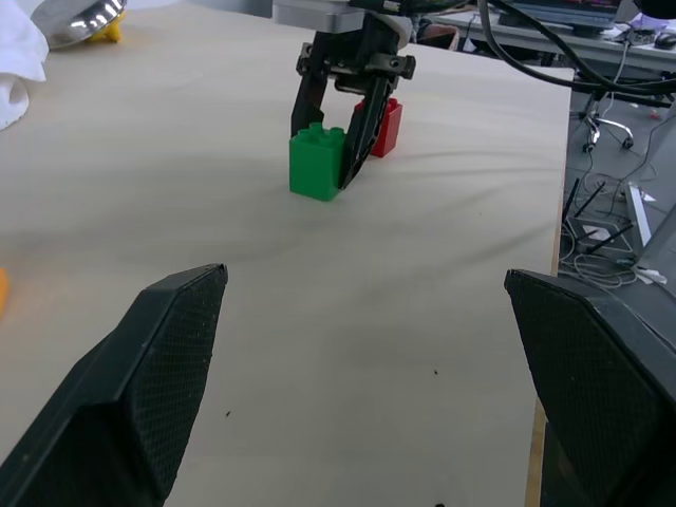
Edge to edge, how wide is the green cube seen at (318, 161)? A rough figure will do. Use a full sentence. The real-world width of the green cube seen at (318, 161) is close to 3 cm.
what depth is the green cube seen at (318, 161) at
A rough figure will do. Use a full sentence. From the lens, the green cube seen at (318, 161) is about 27 cm away.
I need the length of the green cube seen at (318, 161). A rough figure will do. Use a full sentence. Tip to tip, the green cube seen at (318, 161) measures about 5 cm.
